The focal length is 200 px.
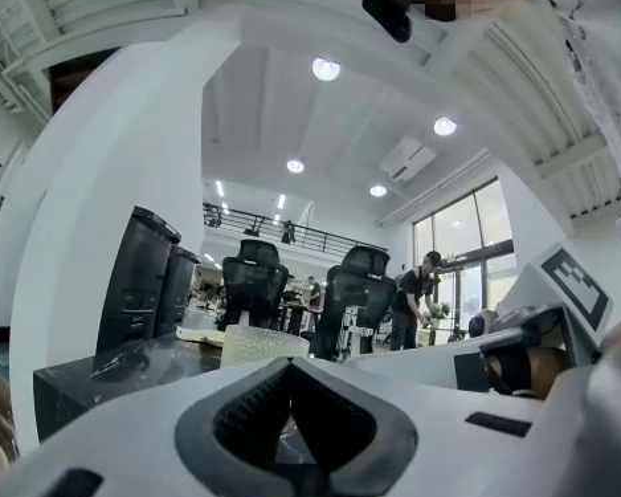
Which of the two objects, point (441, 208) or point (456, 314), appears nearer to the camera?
point (456, 314)

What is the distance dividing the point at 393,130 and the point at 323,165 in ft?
7.679

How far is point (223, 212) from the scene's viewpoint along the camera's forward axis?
20.379 feet

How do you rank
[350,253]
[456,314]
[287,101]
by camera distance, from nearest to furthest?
1. [350,253]
2. [287,101]
3. [456,314]

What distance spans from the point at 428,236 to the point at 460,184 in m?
2.123

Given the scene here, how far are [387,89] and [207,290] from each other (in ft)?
23.963

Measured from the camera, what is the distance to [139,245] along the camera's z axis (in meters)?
0.846

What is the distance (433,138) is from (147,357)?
6.603 metres

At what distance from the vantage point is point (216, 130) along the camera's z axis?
5.278 meters

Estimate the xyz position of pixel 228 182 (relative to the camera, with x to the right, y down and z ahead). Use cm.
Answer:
(-277.9, -232.2, 637.5)

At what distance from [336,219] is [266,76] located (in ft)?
15.818

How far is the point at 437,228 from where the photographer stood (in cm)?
650.2

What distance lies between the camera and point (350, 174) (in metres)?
6.471

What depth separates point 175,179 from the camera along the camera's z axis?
6.873ft

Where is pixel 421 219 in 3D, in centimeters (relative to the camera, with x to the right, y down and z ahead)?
(409.2, -109.5, 697.2)

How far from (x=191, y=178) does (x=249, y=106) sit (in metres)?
3.536

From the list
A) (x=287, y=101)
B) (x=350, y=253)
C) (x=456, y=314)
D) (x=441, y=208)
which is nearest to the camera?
(x=350, y=253)

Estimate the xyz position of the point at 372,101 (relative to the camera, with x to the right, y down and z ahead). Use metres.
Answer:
(1.601, -3.639, 4.339)

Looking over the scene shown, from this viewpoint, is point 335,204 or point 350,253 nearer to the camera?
point 350,253

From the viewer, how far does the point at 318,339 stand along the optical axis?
44.95 inches

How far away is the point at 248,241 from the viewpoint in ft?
4.509

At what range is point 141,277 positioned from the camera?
0.871m

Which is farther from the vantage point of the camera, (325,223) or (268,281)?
(325,223)
